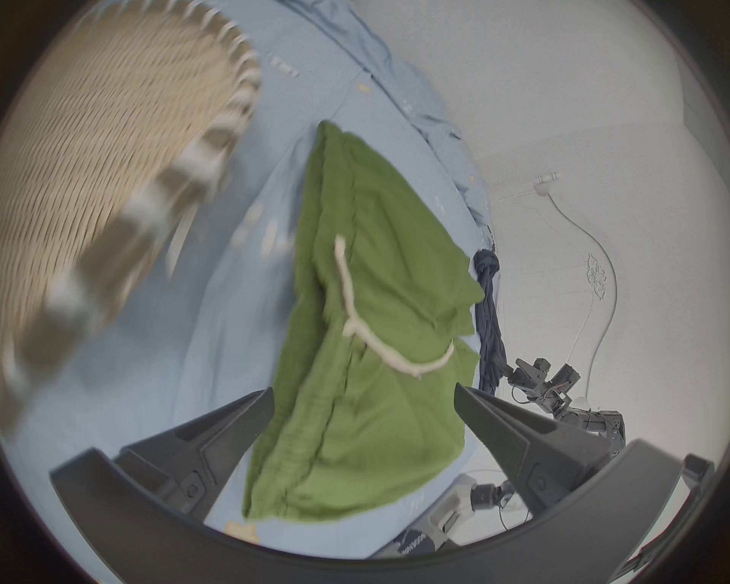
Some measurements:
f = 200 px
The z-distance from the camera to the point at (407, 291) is 201 mm.
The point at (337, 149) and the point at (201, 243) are 142 mm apart.
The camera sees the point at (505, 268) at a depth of 945 mm.
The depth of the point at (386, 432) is 161 mm.
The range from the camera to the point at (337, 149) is 160 mm.
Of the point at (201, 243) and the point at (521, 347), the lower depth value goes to the point at (201, 243).
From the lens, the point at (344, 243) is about 145 mm away.
